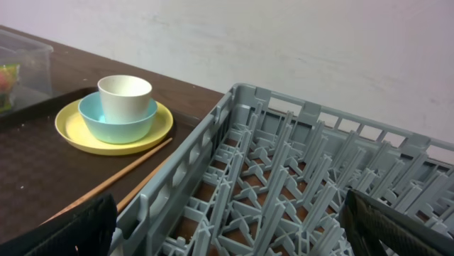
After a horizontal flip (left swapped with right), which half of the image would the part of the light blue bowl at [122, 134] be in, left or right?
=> Right
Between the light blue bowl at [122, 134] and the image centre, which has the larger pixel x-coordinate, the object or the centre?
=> The centre
